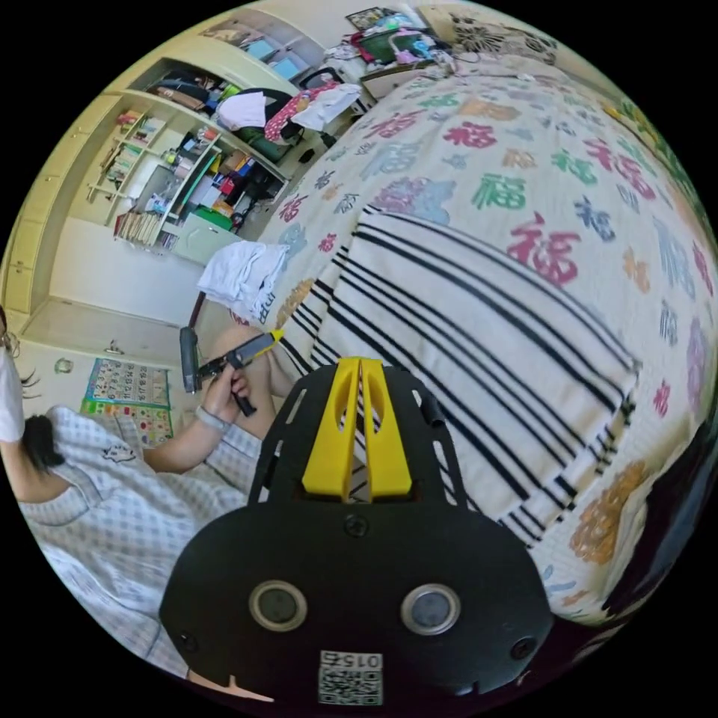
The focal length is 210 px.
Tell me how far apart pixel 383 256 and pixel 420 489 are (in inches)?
13.52

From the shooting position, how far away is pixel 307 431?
7.6cm

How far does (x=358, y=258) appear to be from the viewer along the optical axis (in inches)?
13.54

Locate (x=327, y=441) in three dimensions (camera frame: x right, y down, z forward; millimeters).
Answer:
(-12, 27, 73)

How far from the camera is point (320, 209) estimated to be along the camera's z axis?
454 millimetres

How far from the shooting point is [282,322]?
45.1cm

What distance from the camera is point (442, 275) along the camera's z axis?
261 mm

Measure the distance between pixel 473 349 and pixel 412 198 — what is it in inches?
12.27

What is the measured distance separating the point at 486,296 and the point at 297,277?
1.285 feet

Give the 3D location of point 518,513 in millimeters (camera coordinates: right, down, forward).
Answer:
(196, 181, 175)

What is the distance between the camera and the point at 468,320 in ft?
0.77

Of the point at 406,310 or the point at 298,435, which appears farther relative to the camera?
the point at 406,310

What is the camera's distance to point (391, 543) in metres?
0.04

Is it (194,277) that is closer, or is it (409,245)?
(409,245)

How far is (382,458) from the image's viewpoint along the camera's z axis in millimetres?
67

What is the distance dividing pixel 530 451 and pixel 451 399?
11.2cm

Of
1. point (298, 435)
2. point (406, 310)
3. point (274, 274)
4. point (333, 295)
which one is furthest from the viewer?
point (274, 274)

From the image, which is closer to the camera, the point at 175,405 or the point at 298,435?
the point at 298,435

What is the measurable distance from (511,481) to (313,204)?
71.5cm

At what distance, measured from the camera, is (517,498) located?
17.1 cm

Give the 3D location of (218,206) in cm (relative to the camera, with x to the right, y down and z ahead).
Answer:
(-153.6, -173.1, 157.1)

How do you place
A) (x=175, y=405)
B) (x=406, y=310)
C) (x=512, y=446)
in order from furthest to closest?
(x=175, y=405) → (x=406, y=310) → (x=512, y=446)

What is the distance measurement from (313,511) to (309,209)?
0.66 metres
